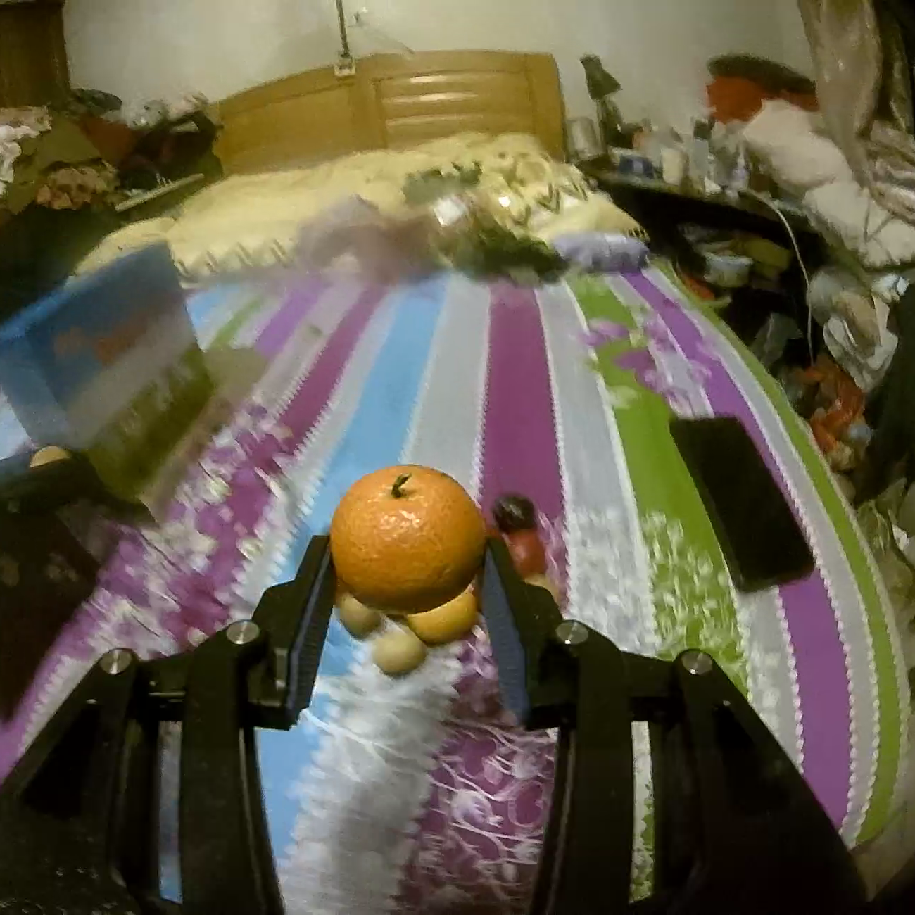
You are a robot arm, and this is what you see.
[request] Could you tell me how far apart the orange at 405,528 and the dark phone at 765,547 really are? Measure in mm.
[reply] That's roughly 266 mm.
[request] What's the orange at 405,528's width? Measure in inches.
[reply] Probably around 1.6 in.
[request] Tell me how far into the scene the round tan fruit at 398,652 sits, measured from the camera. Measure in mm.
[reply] The camera is 207 mm from the round tan fruit at 398,652.
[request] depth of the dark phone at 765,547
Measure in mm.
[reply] I'd say 205 mm.
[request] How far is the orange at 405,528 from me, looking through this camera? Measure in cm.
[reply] The orange at 405,528 sits about 10.4 cm away.
